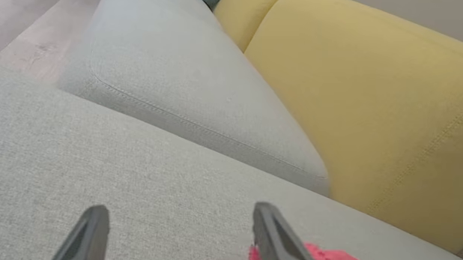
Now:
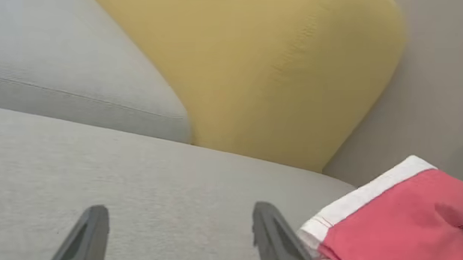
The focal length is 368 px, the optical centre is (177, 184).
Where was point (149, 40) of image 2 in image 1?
[298, 105]
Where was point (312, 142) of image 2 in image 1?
[449, 224]
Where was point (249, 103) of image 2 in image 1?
[390, 175]
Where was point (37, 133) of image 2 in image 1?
[233, 167]
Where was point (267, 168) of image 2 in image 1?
[402, 234]
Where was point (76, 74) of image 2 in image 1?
[245, 128]
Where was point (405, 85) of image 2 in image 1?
out of view
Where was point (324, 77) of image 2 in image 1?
out of view
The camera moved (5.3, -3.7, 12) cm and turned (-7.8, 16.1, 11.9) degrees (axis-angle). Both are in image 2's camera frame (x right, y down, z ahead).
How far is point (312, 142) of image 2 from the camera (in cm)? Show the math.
In image 1: (449, 224)
Lens distortion: too large to triangulate
Estimated depth ≈ 73.5 cm
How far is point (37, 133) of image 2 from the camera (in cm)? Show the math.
In image 1: (233, 167)
Lens distortion: small
Corrected for the turn = (233, 167) rotated by (7.8, -16.1, -11.9) degrees = (119, 116)
Shift in x = 119 − 37 = 82 px
Pixels from centre = 119 − 177 = -58 px
Depth = (focal length × move right − pixels from centre × move ahead) ÷ shift = (368 × 5.3 − (-58) × 12) ÷ 82 = (1950.4 − (-696)) ÷ 82 = 2646.4 ÷ 82 = 32.3 cm
